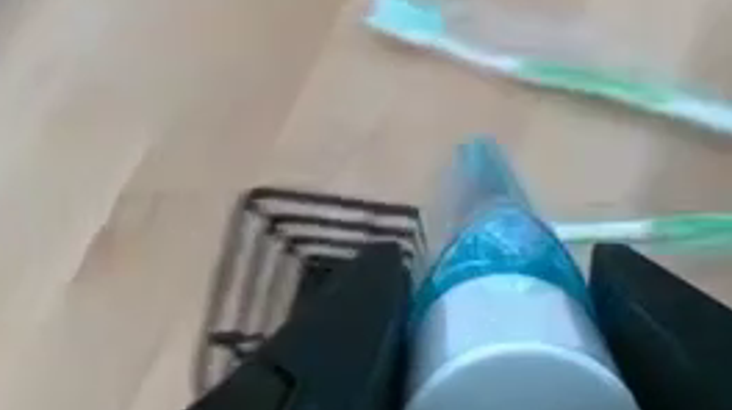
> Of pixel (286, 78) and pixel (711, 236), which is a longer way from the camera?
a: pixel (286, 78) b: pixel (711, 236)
a
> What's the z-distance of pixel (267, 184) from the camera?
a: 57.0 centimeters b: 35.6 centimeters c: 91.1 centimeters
b
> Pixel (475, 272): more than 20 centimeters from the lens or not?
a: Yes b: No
b
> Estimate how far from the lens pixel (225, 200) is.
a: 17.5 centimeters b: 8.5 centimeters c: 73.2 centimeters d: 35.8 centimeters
d
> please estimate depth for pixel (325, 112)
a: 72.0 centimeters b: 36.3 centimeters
b
